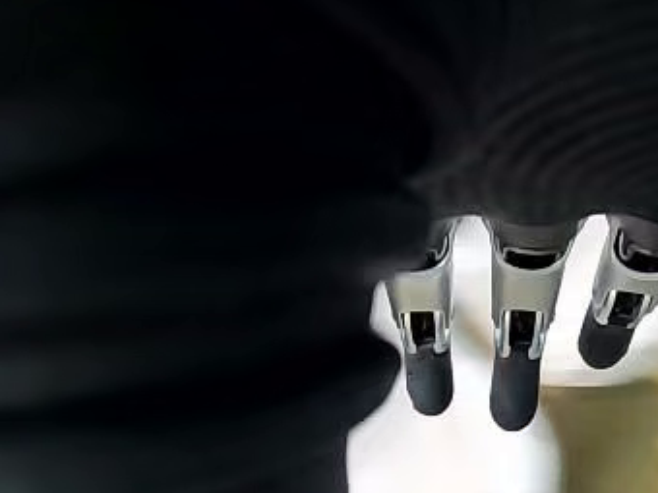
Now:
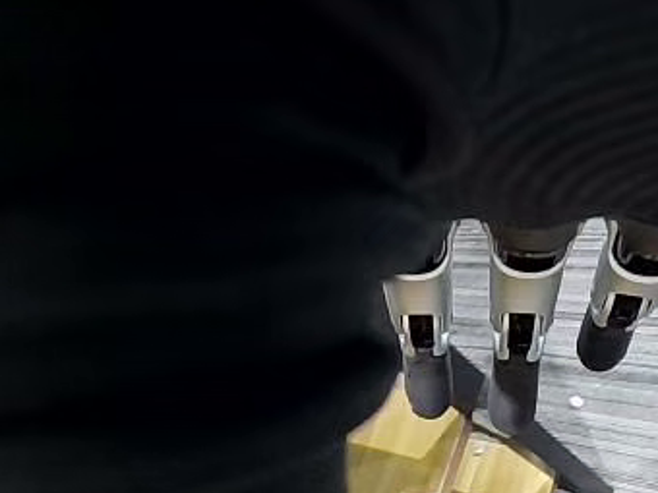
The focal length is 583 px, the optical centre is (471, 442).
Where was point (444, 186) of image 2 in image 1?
on the gripper
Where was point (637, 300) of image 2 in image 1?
on the gripper
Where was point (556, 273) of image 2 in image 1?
on the gripper
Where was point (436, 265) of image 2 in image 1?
on the gripper
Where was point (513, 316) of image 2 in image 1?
on the gripper
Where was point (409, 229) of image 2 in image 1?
on the gripper
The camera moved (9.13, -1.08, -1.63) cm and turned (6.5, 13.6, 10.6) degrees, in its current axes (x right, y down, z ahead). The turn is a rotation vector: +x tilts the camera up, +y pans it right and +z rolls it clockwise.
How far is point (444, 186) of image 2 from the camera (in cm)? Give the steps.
In image 1: it moves with the camera, so can't triangulate
Depth by eye ≈ 6.6 cm
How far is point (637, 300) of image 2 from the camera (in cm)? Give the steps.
In image 1: it moves with the camera, so can't triangulate
Depth by eye ≈ 13.8 cm
